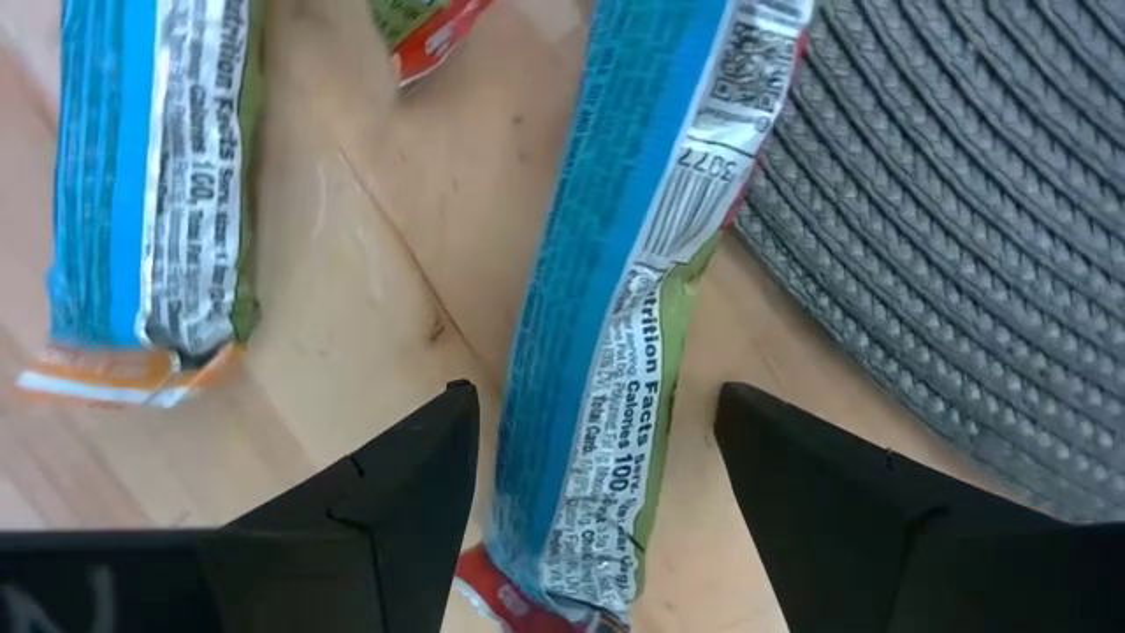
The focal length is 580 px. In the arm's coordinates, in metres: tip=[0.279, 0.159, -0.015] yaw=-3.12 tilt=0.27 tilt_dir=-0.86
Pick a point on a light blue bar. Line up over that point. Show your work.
Light blue bar: at (607, 334)
Spot straight below the gripper: (616, 412)
Offset right in the picture ≈ -0.001 m
Offset up in the picture ≈ 0.018 m
Picture right, in the arm's axes = (cos(yaw), sin(yaw)) = (cos(-3.12), sin(-3.12)) = (-1.000, -0.022)
Picture up, in the arm's axes = (-sin(yaw), cos(yaw)) = (0.022, -1.000)
Move = offset right × picture right + offset up × picture up = -0.001 × (-1.000, -0.022) + 0.018 × (0.022, -1.000) = (0.001, -0.018) m
New position = tip + move = (0.279, 0.159) + (0.001, -0.018) = (0.280, 0.141) m
Length of the move = √(0.001² + (-0.018)²) = 0.018 m
Already lined up (within 0.02 m)? 0.018 < 0.02, so yes
